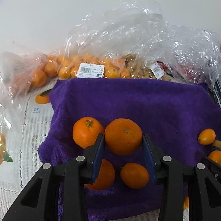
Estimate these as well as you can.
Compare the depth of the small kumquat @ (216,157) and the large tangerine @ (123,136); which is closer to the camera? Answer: the large tangerine
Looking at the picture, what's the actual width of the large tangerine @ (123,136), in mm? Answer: 38 mm
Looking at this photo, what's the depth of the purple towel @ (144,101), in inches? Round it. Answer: 9 in
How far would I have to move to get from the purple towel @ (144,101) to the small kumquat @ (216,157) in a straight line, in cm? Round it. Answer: 17 cm
